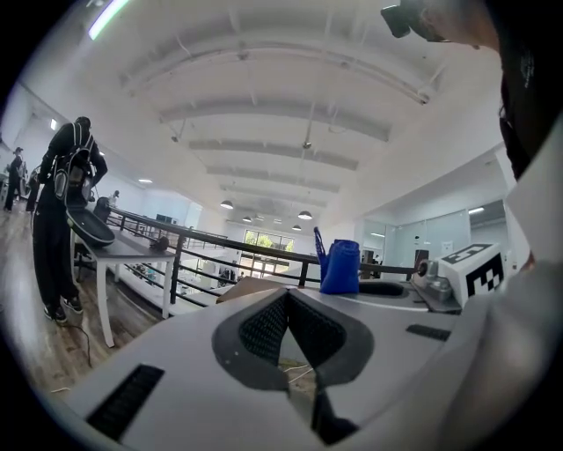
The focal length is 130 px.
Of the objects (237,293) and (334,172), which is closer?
(237,293)

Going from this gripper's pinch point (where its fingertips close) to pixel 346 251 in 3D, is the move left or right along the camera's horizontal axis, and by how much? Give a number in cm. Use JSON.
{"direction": "right", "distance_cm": 5.1}

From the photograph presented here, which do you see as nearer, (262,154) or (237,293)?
(237,293)

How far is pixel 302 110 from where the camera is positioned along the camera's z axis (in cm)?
217.3

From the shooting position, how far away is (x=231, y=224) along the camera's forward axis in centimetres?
762.8

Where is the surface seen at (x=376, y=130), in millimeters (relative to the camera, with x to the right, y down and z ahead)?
(1960, -1989, 2133)

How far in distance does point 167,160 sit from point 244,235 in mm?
5237

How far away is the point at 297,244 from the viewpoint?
7211mm

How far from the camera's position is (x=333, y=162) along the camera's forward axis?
11.936ft

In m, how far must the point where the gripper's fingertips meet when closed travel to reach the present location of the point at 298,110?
3.13

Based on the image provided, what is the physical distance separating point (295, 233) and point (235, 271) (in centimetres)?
438.3

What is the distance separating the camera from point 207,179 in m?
5.29

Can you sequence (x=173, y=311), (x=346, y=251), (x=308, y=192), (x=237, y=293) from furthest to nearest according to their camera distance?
(x=308, y=192)
(x=173, y=311)
(x=237, y=293)
(x=346, y=251)

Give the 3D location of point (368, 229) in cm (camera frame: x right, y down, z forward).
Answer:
(277.4, 14.3, 398.4)

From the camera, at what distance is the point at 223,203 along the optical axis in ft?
15.62

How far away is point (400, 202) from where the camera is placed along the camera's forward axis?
79.85 inches

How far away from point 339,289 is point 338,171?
15.263 feet

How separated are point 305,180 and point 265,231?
12.041 ft

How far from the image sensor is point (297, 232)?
725.6 centimetres

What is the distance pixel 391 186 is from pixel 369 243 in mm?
2380

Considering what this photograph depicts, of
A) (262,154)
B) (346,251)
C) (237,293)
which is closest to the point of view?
(346,251)

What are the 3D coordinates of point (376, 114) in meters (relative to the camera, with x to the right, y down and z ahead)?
(1.805, -2.157, 1.828)

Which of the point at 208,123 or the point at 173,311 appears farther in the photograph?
the point at 208,123

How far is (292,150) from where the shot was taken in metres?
3.62

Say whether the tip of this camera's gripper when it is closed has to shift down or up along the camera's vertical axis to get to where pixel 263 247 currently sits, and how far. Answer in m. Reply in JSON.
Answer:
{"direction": "down", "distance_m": 0.167}

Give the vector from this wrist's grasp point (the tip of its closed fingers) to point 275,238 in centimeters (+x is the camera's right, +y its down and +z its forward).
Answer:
(-44.9, 67.1, 719.2)

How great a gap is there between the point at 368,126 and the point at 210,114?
3.41m
